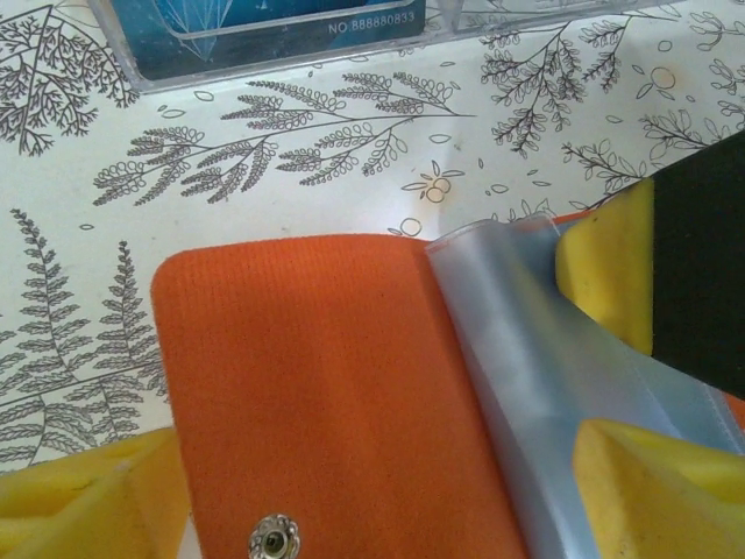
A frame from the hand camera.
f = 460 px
Q: Left or right of the gripper: the orange card holder seen at (316, 386)?
A: left
Q: What's the camera's distance to the orange card holder seen at (316, 386) in centimetres?
A: 10.2 cm
